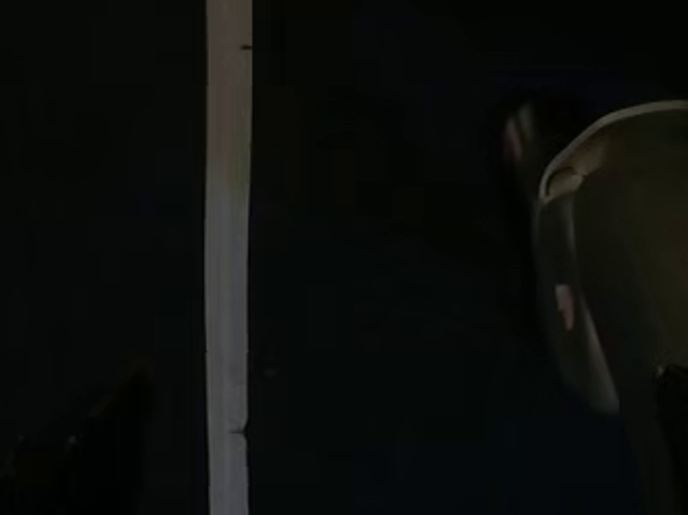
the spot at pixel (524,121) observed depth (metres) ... 0.594
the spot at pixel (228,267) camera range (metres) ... 0.614
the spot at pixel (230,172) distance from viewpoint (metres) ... 0.607
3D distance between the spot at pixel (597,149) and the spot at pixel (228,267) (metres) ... 0.364
